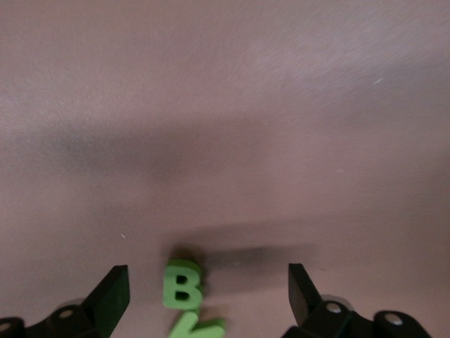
Q: Looking at the green letter at <181, 293>, how wide is it? Measure in centimeters. Tell me briefly.
A: 2.3 cm or so.
